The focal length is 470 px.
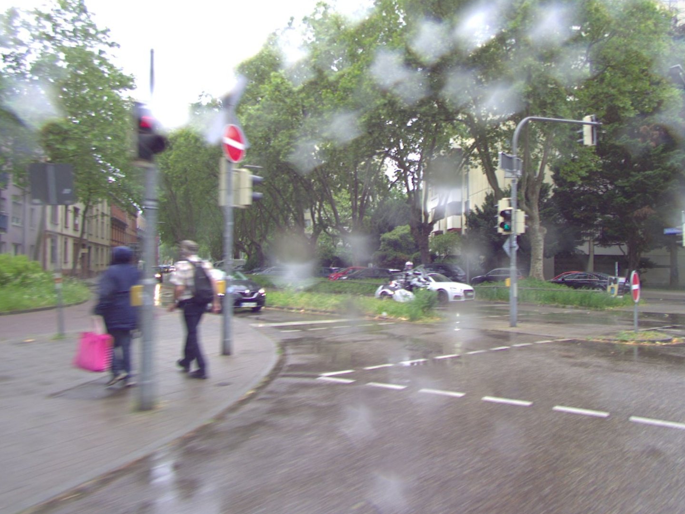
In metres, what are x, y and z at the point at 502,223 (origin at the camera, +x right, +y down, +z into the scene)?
(3.92, -0.79, 11.60)

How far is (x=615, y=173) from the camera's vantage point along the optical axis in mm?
31815

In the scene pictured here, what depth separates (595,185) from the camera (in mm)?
35458

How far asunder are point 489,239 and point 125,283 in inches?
1363

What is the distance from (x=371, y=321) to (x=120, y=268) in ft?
24.9

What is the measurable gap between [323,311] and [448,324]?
4565 mm

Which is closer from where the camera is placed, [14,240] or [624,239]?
[14,240]

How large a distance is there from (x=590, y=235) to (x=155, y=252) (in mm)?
46002

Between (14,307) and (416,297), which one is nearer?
(416,297)

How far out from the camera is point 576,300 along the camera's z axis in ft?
63.4

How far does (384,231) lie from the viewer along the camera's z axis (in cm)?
6667

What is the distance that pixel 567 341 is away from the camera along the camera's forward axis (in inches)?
353

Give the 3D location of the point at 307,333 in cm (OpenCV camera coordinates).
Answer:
(-73, 155, 993)

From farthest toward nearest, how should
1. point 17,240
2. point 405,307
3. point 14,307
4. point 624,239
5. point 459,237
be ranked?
1. point 459,237
2. point 624,239
3. point 17,240
4. point 14,307
5. point 405,307

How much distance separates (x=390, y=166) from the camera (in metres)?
42.2

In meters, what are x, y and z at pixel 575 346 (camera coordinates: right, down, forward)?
(4.21, 1.54, 8.51)

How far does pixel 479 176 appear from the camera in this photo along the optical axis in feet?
149

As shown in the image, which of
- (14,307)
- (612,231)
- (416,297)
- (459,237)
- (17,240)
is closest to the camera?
(416,297)

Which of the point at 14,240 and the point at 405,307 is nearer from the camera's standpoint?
the point at 405,307

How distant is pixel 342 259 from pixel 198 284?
71.9 metres

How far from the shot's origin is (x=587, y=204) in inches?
1458

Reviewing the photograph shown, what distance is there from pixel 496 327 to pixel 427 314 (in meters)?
2.67

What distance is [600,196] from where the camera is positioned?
32899 millimetres
